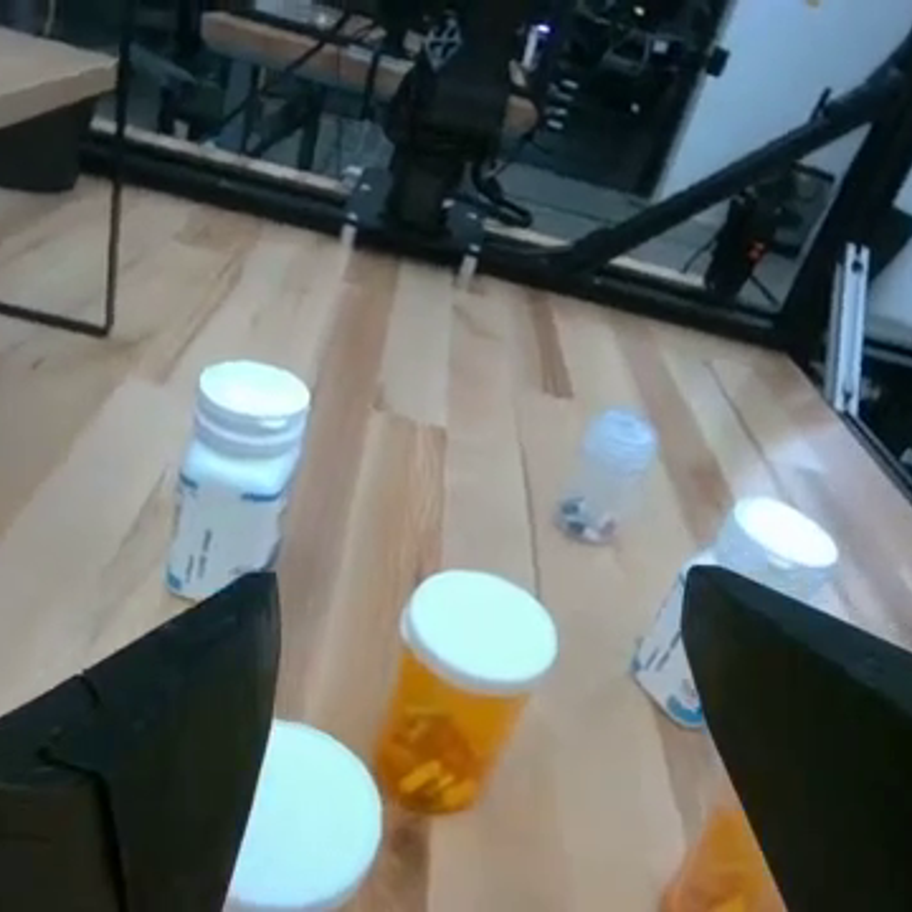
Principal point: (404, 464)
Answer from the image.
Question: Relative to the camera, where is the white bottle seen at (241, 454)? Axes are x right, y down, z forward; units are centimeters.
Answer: [-5.5, -0.3, 27.6]

